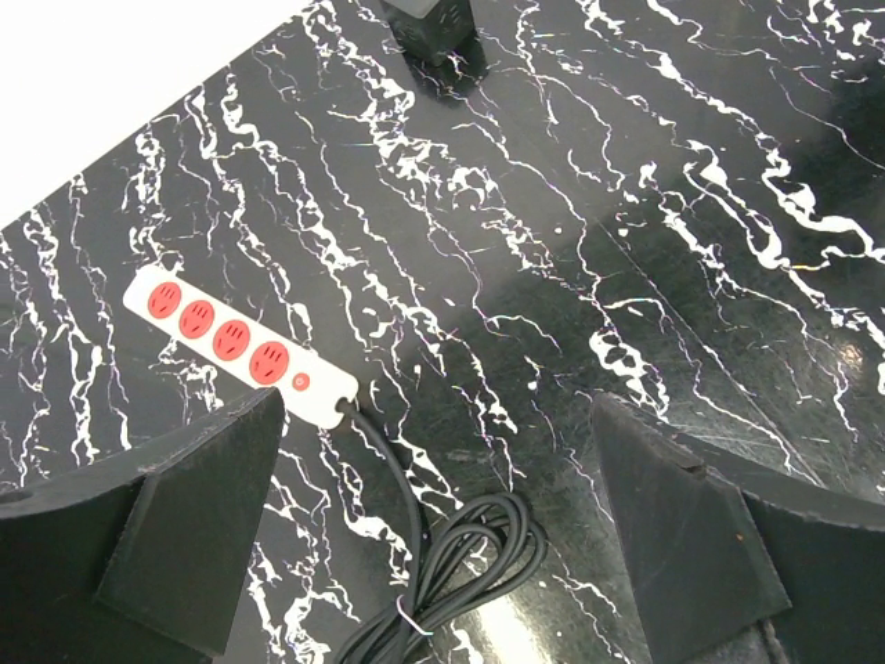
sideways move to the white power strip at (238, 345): Left 6.6 inches
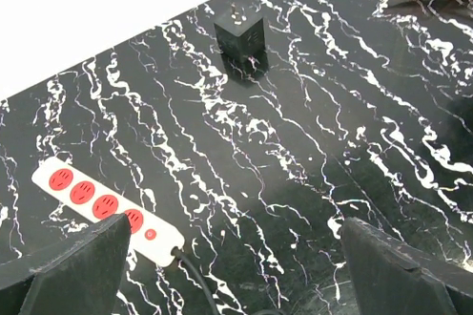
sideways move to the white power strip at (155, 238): Left 4.0 inches
